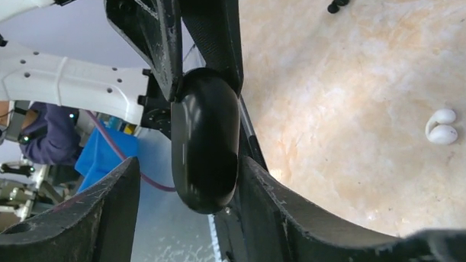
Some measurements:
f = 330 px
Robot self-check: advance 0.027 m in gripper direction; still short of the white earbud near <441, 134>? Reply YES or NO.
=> YES
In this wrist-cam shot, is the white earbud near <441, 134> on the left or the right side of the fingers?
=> right
